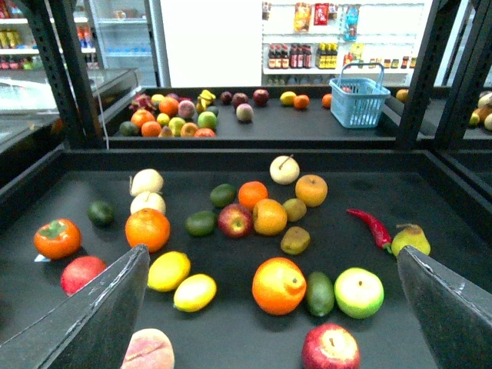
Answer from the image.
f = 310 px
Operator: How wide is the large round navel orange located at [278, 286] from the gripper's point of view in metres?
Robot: 0.092 m
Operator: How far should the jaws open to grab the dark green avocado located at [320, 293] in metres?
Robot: 0.050 m
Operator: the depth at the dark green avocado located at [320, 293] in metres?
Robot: 0.531 m
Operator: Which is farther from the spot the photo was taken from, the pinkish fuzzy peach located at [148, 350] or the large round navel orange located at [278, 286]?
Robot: the large round navel orange
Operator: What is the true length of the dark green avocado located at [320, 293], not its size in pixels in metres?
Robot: 0.079 m
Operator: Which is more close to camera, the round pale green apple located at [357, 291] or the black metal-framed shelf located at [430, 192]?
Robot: the round pale green apple
